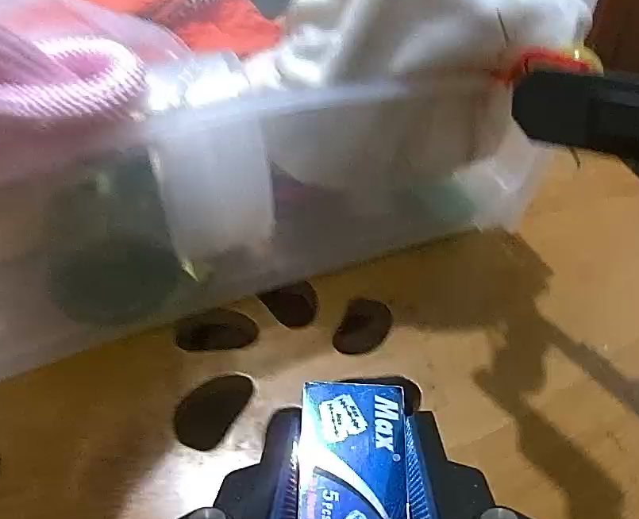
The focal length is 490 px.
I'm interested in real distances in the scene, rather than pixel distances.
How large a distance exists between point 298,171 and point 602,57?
2491mm

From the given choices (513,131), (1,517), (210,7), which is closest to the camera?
(1,517)

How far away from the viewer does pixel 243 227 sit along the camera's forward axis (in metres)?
0.138

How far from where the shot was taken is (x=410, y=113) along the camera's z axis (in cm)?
13.0

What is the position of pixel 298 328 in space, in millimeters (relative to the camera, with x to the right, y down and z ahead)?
(-7, 23, 160)

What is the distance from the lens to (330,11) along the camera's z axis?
12.8 centimetres

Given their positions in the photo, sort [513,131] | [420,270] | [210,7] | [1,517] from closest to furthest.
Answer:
[1,517] → [513,131] → [420,270] → [210,7]

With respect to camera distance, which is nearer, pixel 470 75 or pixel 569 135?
pixel 569 135

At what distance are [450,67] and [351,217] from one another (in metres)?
0.058

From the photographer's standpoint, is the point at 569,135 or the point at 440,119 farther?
the point at 440,119

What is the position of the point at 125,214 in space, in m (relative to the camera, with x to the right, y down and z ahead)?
(-0.048, -0.012, 0.113)

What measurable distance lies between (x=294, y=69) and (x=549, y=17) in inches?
2.97

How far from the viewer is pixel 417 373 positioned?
151 millimetres

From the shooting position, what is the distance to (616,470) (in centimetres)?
13.0

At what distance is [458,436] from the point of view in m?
0.136

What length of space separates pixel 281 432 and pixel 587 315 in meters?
0.141

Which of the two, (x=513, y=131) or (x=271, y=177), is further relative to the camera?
(x=513, y=131)

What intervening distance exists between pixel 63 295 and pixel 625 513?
0.184 meters

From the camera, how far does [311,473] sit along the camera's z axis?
10.9cm

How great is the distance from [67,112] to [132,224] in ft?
0.146

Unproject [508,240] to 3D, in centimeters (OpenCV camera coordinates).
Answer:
(8.3, -0.9, 20.4)

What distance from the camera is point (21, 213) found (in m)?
0.095

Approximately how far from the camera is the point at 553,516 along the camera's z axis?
0.118 m
